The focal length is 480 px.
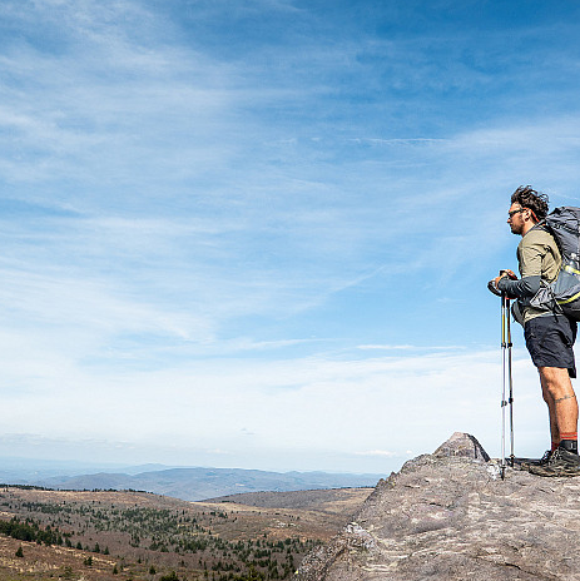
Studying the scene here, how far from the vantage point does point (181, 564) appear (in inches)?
1875

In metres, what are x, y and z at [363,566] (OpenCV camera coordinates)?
(0.72, 2.67, 4.55)

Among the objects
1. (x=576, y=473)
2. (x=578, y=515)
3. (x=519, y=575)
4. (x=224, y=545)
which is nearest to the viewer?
(x=519, y=575)

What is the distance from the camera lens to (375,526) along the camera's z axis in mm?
5321

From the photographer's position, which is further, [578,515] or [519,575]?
[578,515]

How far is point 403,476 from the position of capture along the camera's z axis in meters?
6.59

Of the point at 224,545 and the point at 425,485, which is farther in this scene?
the point at 224,545

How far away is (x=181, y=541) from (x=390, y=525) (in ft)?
235

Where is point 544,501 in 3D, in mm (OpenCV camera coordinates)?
(2926, 2430, 5350)

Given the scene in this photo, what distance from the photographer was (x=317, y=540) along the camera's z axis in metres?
70.4

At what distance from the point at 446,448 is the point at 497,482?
208cm

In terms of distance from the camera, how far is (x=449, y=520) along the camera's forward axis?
5225 mm

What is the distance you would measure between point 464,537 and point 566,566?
3.19 feet

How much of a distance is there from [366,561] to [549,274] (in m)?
4.78

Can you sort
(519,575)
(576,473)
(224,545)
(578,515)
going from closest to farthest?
(519,575), (578,515), (576,473), (224,545)

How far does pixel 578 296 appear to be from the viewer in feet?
21.2

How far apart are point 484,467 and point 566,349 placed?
6.63 ft

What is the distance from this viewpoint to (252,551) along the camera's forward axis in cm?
6148

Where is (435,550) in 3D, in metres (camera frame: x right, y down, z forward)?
(1.44, 2.57, 4.62)

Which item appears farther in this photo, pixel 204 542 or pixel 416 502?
pixel 204 542

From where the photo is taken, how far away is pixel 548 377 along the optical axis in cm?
651

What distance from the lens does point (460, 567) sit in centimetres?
422

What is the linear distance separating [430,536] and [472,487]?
1.29 m
